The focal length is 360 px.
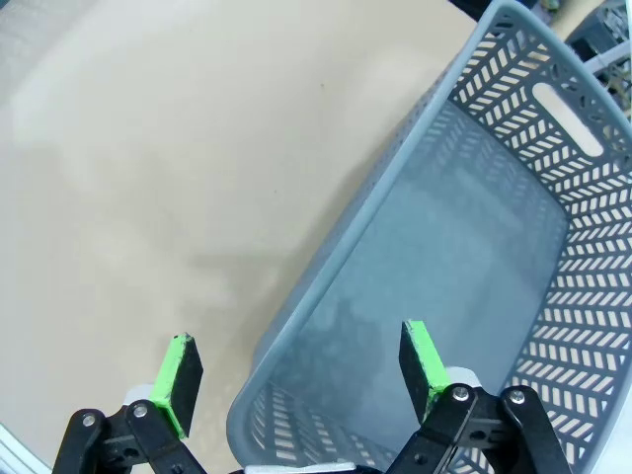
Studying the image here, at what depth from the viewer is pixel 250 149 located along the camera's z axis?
25.8 cm

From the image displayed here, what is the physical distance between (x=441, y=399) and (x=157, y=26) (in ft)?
1.096

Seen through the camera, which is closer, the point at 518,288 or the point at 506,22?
the point at 506,22

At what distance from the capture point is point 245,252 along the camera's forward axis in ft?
0.817

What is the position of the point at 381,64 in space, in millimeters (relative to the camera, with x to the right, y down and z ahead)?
(59, -160, 289)

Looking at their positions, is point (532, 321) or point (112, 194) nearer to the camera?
point (112, 194)

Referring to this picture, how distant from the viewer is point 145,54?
249 mm

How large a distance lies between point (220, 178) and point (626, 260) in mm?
332

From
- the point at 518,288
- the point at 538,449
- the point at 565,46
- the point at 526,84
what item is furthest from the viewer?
the point at 518,288

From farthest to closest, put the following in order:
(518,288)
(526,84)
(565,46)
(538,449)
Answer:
(518,288)
(526,84)
(565,46)
(538,449)

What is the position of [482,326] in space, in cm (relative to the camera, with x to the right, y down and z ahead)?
(14.0, 6.8, 27.5)

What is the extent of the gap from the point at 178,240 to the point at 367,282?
0.139 m

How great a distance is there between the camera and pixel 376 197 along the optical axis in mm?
137

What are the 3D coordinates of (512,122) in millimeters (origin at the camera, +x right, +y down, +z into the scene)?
(171, -106, 269)

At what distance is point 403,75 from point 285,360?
25.8 cm

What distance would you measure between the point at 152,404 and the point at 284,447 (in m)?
0.080

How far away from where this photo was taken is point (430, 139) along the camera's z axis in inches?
11.14

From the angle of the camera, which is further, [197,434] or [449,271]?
[449,271]

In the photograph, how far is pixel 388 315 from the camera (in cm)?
26.0

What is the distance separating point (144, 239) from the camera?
235mm

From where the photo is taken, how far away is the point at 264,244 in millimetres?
252

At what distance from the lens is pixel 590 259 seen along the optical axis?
259 millimetres

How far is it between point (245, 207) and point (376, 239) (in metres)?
0.098
